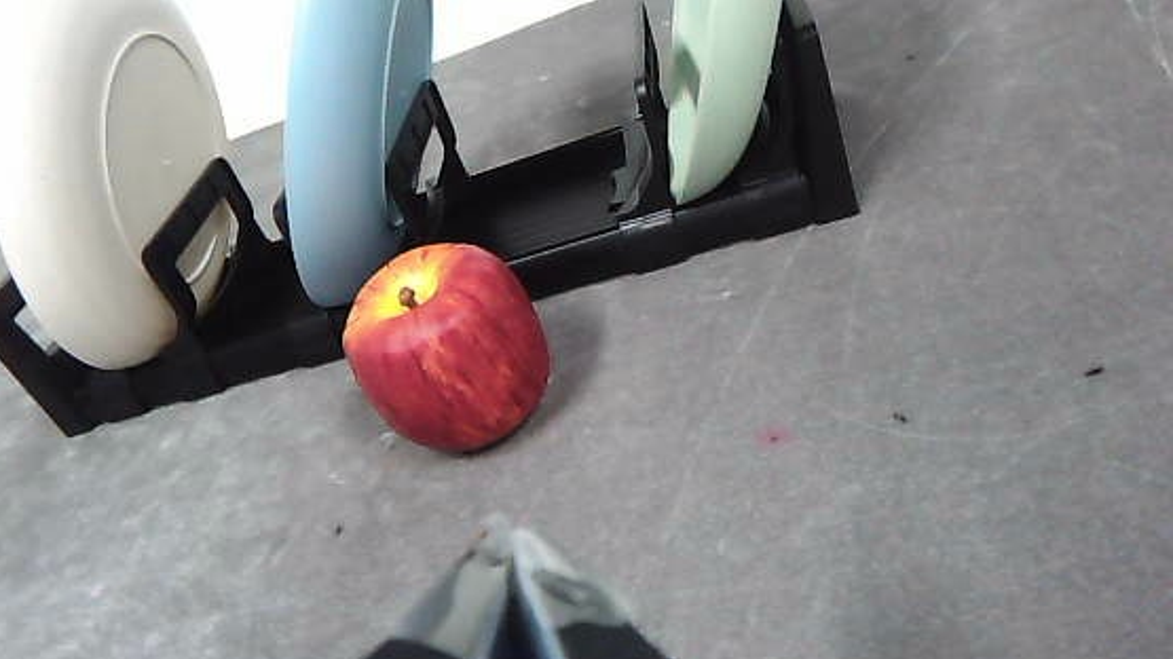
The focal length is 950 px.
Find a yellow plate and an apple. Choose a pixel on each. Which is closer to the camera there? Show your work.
Yellow plate: pixel (108, 157), depth ≈ 39.9 cm
Apple: pixel (447, 347), depth ≈ 31.4 cm
Depths: 31.4 < 39.9
Answer: apple
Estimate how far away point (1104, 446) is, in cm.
24.9
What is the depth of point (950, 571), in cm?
23.9
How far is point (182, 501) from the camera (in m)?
0.40
